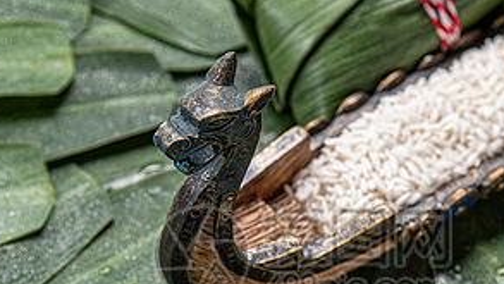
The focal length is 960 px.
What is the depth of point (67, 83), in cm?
32.2
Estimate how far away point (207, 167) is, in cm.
24.8
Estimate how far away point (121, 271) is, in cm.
29.5
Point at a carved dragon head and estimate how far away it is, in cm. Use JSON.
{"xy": [212, 119], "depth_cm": 23.6}
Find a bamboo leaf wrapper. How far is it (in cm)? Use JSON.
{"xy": [375, 0], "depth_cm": 31.3}
